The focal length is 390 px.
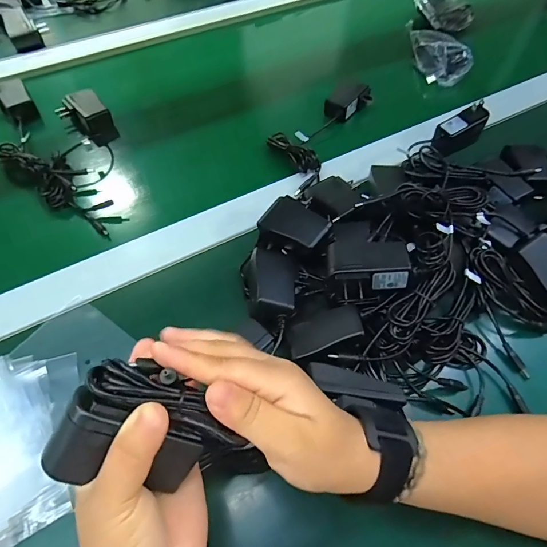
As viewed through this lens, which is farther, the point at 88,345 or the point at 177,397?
the point at 88,345

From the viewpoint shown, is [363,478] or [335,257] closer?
[363,478]

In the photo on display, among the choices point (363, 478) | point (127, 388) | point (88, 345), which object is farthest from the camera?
point (88, 345)

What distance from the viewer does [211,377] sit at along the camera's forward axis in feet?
0.679

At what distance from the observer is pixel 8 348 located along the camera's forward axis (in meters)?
0.371

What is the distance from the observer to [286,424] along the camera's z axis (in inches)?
7.79

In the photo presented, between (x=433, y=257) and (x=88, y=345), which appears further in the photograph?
(x=88, y=345)

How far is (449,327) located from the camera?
36.0cm

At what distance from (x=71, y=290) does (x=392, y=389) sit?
12.67 inches

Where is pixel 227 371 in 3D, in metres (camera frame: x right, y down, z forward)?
(-0.024, 0.052, 0.209)

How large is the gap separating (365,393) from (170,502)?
142 mm

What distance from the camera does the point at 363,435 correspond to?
22.6cm

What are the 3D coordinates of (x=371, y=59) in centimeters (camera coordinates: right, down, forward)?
(22.0, -48.1, 88.4)

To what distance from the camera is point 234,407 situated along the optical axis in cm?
19.7

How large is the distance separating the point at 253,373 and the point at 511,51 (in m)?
1.311

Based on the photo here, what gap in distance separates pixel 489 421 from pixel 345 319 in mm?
131

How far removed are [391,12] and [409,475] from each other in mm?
872

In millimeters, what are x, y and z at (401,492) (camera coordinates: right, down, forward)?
(76, 130, 233)

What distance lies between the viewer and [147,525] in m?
0.192

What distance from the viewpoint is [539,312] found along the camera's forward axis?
38.2cm

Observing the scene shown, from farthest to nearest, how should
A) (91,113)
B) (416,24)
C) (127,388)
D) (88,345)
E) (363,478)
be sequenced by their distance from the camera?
(416,24)
(91,113)
(88,345)
(363,478)
(127,388)

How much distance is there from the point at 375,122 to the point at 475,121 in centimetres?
49.9

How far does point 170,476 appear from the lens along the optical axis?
0.219 m
